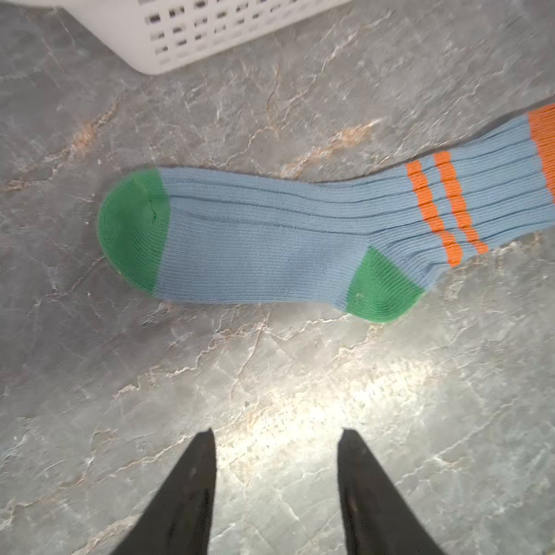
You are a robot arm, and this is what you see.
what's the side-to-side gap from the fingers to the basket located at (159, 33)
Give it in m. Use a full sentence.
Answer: To line the gripper up with the basket located at (159, 33), it needs to move 0.051 metres to the left.
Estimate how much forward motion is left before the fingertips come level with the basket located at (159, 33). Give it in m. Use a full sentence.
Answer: The gripper's remaining advance to be level with the basket located at (159, 33) is 0.116 metres.
